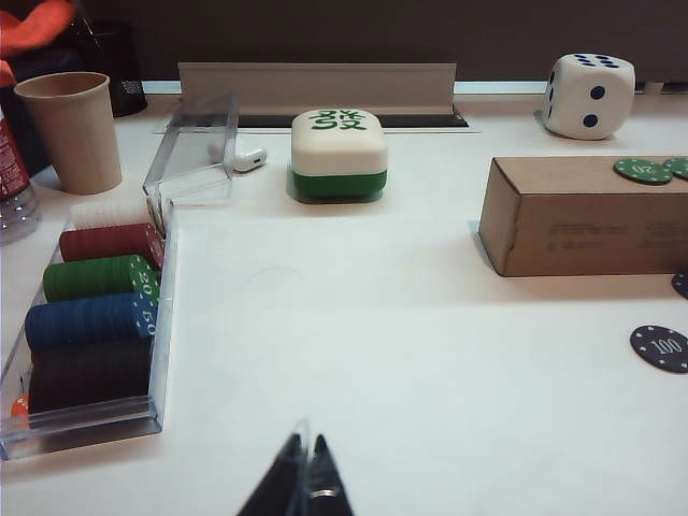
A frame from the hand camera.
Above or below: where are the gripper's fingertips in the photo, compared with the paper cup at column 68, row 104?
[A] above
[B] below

B

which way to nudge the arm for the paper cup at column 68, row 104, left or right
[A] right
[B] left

B

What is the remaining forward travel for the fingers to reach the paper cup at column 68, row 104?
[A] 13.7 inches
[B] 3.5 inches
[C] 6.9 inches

A

